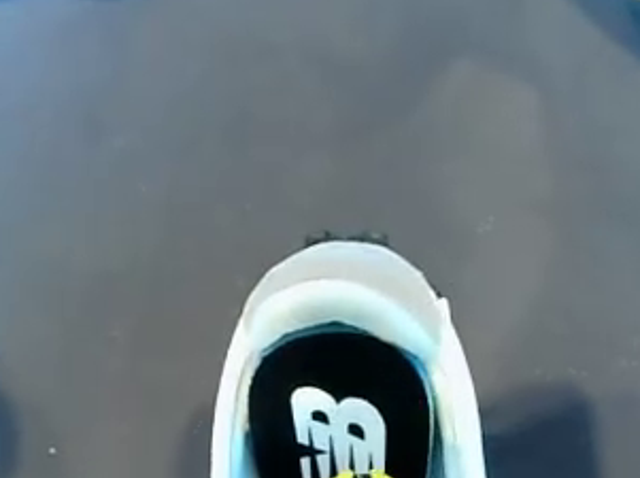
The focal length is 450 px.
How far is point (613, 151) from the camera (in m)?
0.236
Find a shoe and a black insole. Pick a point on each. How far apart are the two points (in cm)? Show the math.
Shoe: pixel (347, 377), depth ≈ 12.2 cm
Black insole: pixel (313, 434), depth ≈ 13.2 cm
Offset across the image ≈ 2.2 cm
Depth offset = 13.2 - 12.2 = 1.0 cm
Distance = √(offset across the image² + depth offset²) = √(2.2² + 1.0²) = 2.4 cm
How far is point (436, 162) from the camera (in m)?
0.234
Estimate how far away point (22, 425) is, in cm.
21.4
